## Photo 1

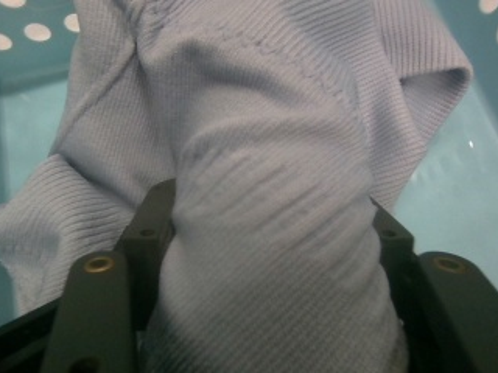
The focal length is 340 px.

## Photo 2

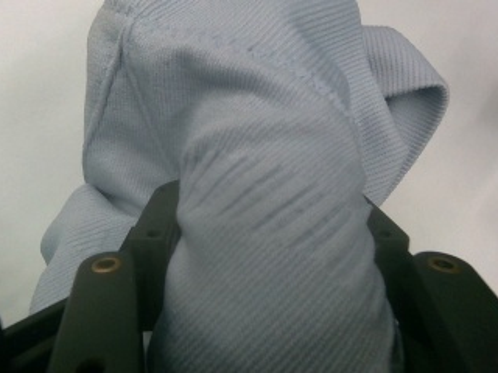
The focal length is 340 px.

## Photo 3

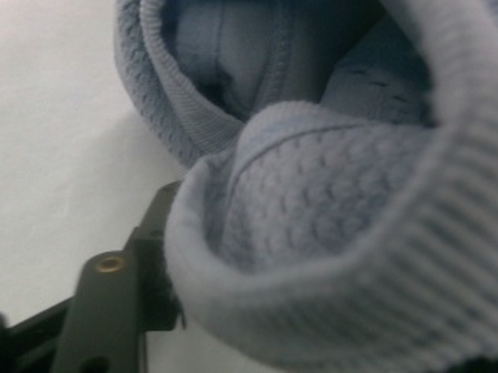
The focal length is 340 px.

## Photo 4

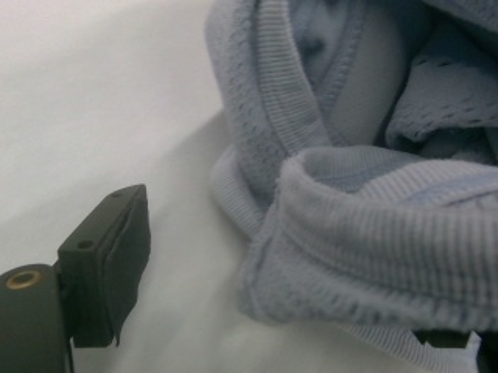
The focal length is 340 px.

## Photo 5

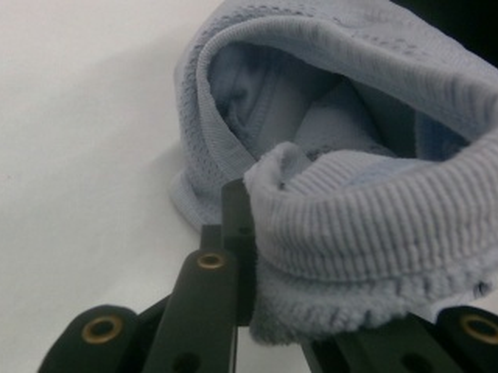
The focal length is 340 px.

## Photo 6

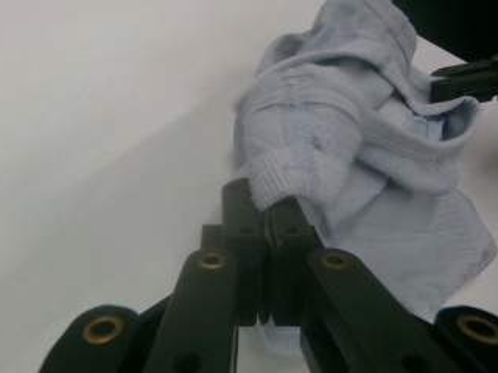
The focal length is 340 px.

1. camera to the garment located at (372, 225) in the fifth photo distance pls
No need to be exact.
Approx. 6 cm
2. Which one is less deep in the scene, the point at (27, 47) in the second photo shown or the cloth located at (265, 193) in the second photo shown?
The cloth located at (265, 193) in the second photo shown
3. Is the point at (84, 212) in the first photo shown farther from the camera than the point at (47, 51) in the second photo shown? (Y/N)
N
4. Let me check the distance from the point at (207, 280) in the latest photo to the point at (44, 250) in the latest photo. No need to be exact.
Approx. 14 cm
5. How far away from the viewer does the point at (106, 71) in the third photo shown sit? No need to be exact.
Approx. 14 cm
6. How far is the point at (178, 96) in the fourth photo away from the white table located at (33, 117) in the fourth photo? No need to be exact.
Approx. 6 cm
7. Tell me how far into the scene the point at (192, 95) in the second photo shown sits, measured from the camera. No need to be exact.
Approx. 9 cm
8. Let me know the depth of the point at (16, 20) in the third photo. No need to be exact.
Approx. 13 cm
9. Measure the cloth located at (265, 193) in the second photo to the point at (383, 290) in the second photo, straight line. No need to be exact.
Approx. 3 cm
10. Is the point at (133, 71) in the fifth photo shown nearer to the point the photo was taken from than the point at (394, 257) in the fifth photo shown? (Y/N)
N
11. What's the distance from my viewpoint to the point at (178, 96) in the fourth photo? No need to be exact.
Approx. 16 cm
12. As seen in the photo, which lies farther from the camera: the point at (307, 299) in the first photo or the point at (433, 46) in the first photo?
The point at (433, 46) in the first photo
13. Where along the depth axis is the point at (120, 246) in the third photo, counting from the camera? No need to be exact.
Approx. 11 cm
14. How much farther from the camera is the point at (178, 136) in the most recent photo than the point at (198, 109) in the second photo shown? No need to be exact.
15 cm
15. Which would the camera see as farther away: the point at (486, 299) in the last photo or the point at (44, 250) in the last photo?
The point at (486, 299) in the last photo
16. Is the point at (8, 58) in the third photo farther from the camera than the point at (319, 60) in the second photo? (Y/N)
Y
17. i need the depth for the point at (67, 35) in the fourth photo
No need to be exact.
Approx. 15 cm
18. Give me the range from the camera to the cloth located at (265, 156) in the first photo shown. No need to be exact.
Approx. 7 cm
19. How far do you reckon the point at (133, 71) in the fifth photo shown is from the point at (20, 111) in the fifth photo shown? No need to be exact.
Approx. 7 cm
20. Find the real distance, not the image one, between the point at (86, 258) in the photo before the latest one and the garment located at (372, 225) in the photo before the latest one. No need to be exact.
Approx. 12 cm
